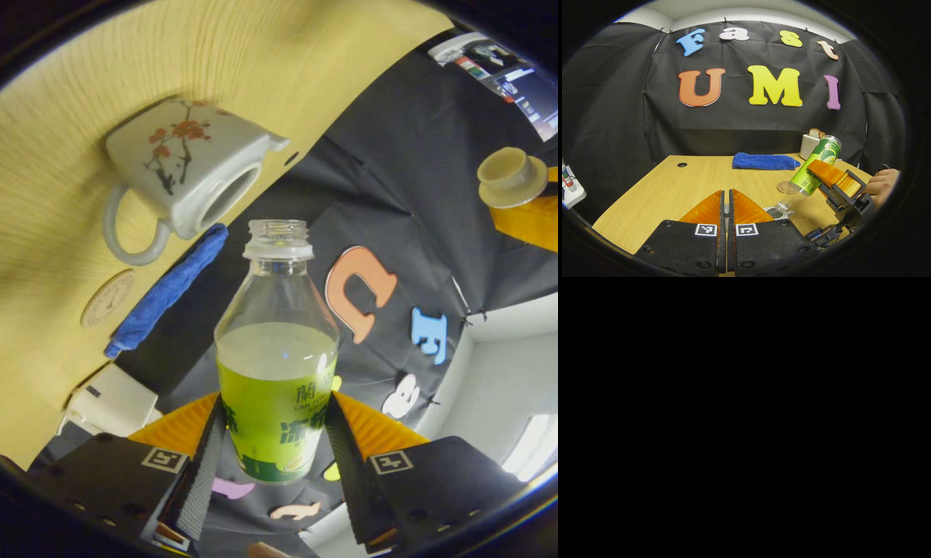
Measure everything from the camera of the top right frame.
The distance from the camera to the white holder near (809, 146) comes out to 64.0 cm.
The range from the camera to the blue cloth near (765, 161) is 60.4 cm.
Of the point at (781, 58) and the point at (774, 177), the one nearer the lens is the point at (774, 177).
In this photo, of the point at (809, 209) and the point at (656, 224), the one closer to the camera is the point at (656, 224).
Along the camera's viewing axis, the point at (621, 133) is 41.5 cm out.
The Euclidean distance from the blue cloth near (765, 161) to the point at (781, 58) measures 77.3 cm.
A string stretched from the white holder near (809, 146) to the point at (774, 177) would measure 31.6 cm.
